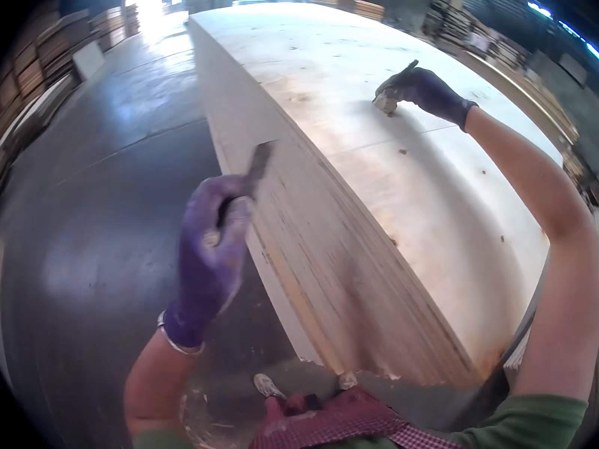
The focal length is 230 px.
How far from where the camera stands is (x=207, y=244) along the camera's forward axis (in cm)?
18.2

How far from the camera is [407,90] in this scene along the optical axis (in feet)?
0.91

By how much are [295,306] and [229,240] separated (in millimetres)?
463

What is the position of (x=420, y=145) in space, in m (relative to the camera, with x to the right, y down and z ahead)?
(0.178, -0.117, 0.292)

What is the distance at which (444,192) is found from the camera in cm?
24.6

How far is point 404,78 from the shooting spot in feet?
0.88

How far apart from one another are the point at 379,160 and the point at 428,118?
0.640 feet

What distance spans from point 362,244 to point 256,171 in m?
0.14

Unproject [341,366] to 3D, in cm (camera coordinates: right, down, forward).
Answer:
(9.7, 35.0, 48.3)

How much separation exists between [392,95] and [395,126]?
0.06 meters

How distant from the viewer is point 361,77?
406mm

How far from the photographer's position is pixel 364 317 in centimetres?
30.5

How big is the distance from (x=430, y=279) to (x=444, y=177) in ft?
0.52

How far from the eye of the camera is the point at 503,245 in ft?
0.68

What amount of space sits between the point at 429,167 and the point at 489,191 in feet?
0.37

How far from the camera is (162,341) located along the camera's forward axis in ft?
0.61

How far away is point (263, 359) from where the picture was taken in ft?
4.18

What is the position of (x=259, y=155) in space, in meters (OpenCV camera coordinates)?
(-0.036, -0.061, 0.197)
